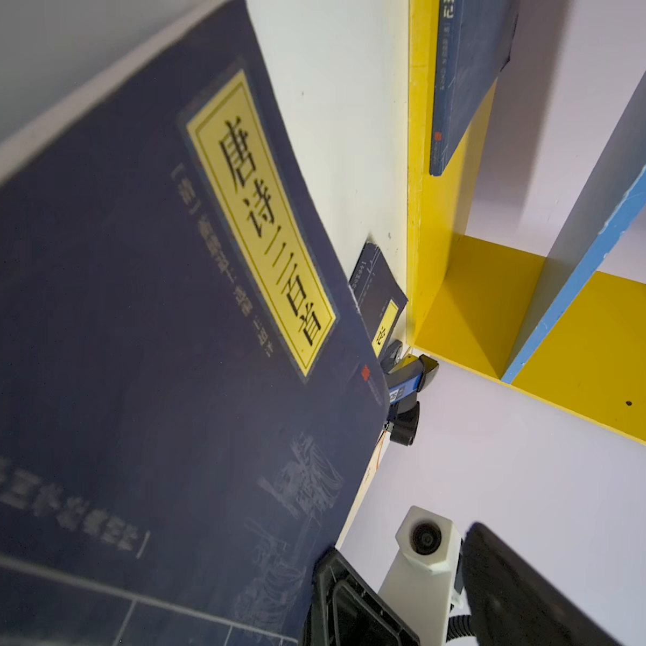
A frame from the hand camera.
The book near <476, 23> is the target. How far do I shift sideways and vertically to align? -> Just 116 millimeters right and 146 millimeters up.
Moving forward 400 millimeters along where it's aimed, does the hand stay short of the book near <476, 23>? -> No
